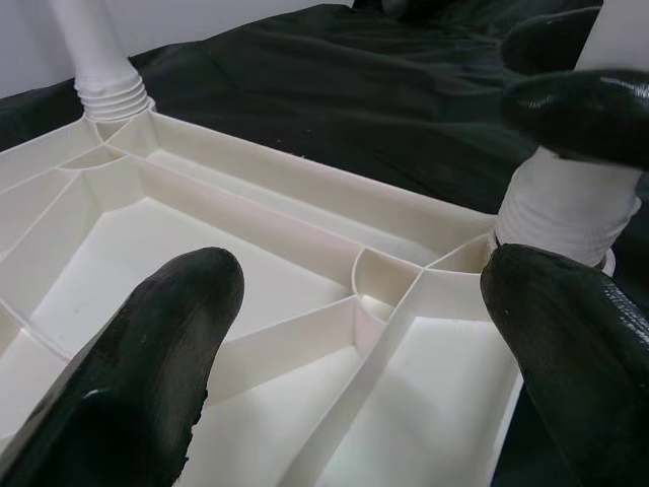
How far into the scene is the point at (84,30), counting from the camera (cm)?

Its depth is about 25.4 cm.

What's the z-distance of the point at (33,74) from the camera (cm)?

I'd estimate 40.7 cm.

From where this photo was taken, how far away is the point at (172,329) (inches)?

About 2.7 in.

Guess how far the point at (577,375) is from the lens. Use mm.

Looks like 69 mm.

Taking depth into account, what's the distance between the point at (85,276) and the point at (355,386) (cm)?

That's roughly 15.6 cm.

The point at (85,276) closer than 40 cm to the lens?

yes

